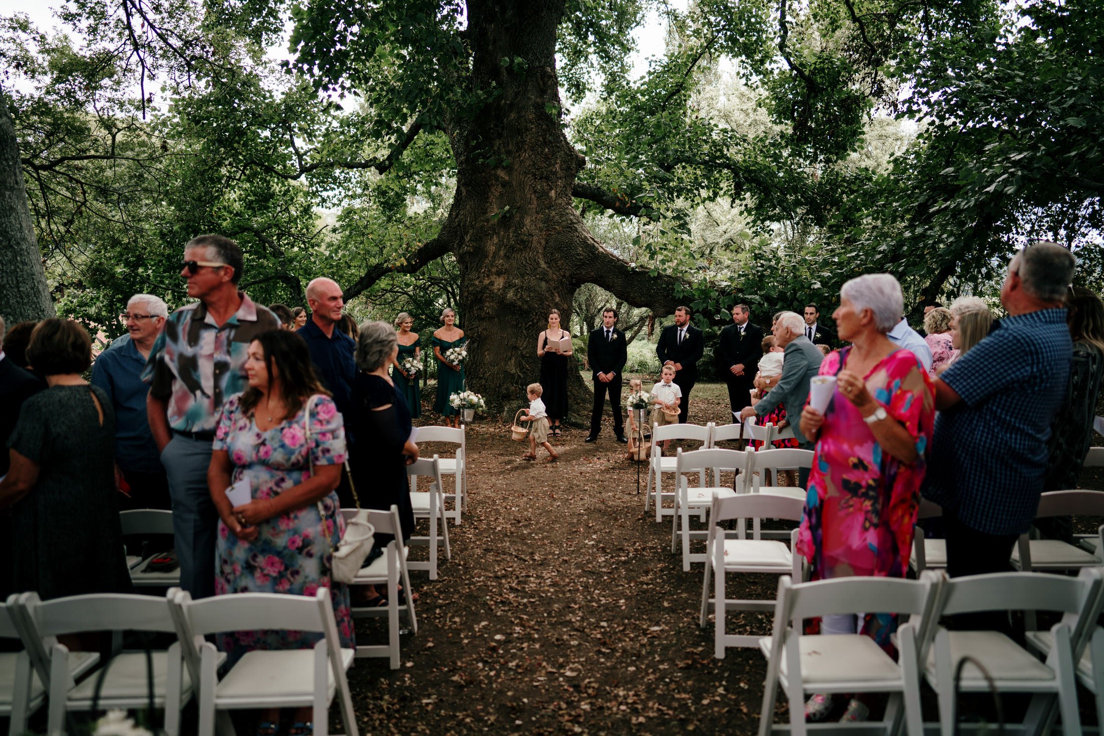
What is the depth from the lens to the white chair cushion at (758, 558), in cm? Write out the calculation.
Opposite edges: (724, 555), (793, 556)
True size across the view: about 38.6 cm
Apparent size = sqrt((793 - 724)^2 + (556 - 555)^2) = 69 px
Focal length: about 690 px
Distance from the camera = focal length * true size / apparent size = 690 * 38.6 / 69 = 386.0 cm
